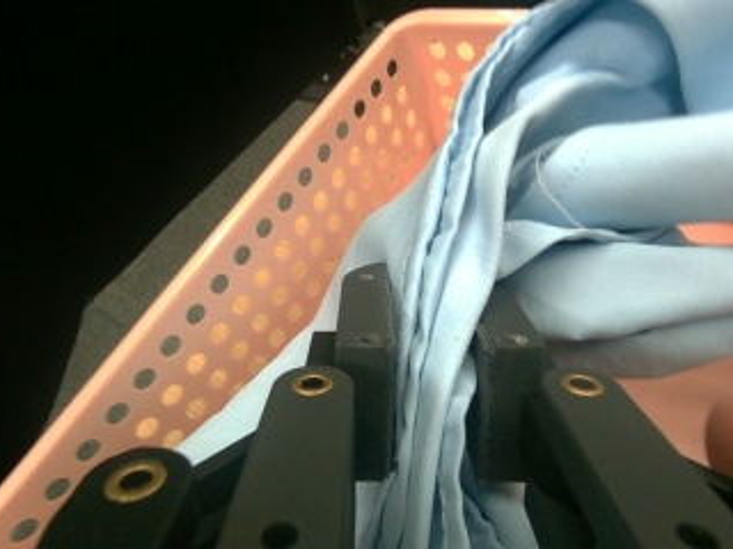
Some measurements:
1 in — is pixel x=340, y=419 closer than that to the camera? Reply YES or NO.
NO.
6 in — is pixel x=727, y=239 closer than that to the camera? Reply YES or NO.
NO.
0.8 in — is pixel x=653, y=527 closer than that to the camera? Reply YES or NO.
NO.
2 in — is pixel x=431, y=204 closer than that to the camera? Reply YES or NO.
NO.
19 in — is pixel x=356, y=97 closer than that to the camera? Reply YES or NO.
YES.
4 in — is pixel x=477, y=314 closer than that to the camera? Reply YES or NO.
YES.
